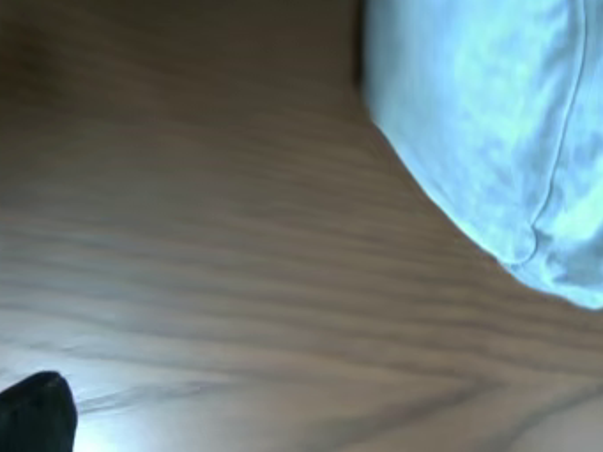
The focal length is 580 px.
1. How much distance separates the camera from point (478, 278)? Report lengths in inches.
9.0
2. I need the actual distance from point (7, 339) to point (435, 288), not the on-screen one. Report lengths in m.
0.144
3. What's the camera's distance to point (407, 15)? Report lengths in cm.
19.5
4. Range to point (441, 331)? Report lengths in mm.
226
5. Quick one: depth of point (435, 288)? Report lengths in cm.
22.1
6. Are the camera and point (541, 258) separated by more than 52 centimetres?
No
